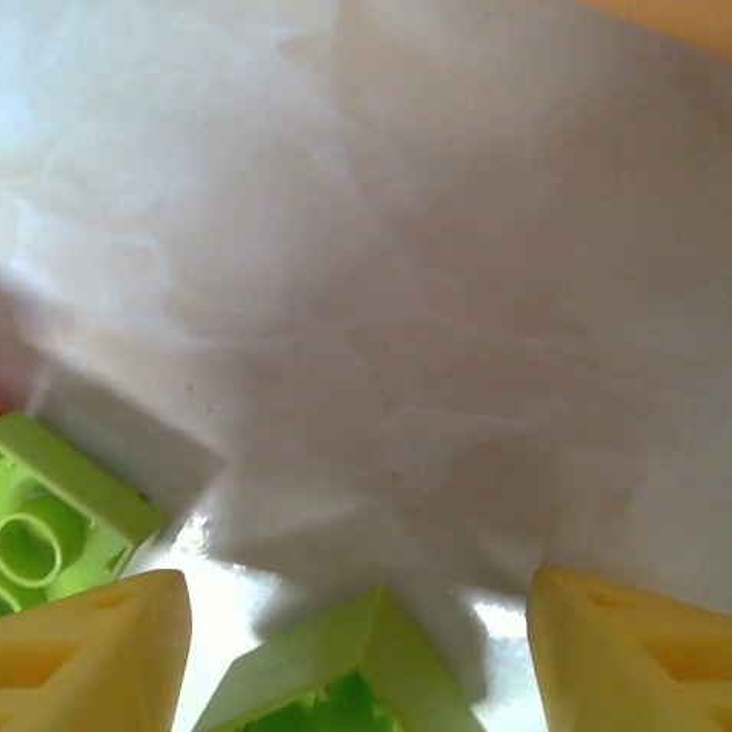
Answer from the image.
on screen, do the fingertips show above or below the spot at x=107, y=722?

above

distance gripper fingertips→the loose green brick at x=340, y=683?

0.6 inches

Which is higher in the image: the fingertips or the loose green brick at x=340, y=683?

the fingertips

